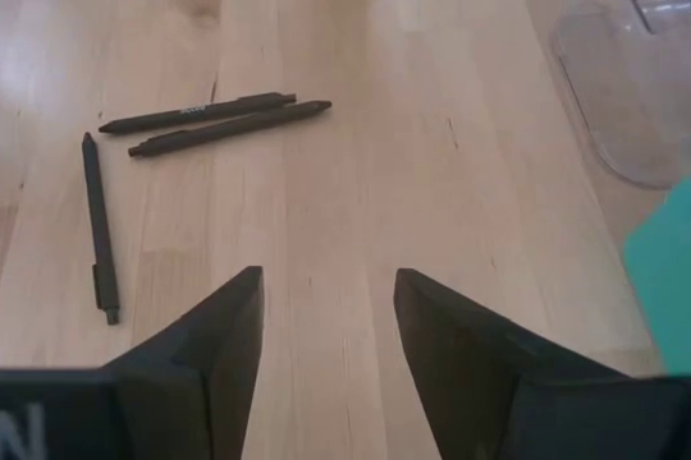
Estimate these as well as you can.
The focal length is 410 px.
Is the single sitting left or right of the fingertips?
Left.
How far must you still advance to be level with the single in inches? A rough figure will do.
6 inches.
